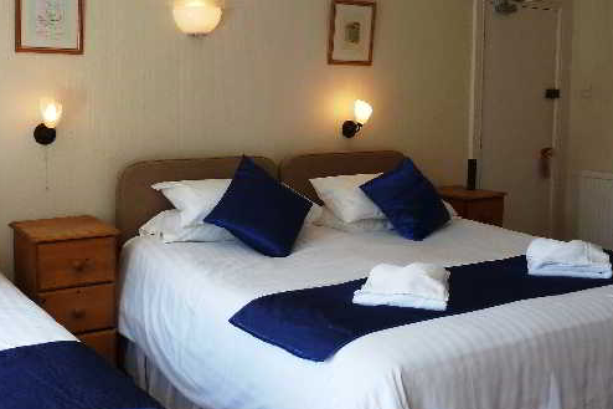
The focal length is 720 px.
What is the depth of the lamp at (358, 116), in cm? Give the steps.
Edge pixels: (367, 101), (346, 138)
Real span ≈ 25.8 cm
Span in the image = √((367 − 346)² + (138 − 101)²) = 43 px
Depth = focal length × real span ÷ span in the image = 720 × 25.8 ÷ 43 = 432.0 cm
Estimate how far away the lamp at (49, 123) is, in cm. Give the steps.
Edge pixels: (52, 100), (41, 146)
Real span ≈ 22.5 cm
Span in the image = √((52 − 41)² + (146 − 100)²) = 47 px
Depth = focal length × real span ÷ span in the image = 720 × 22.5 ÷ 47 = 344.7 cm
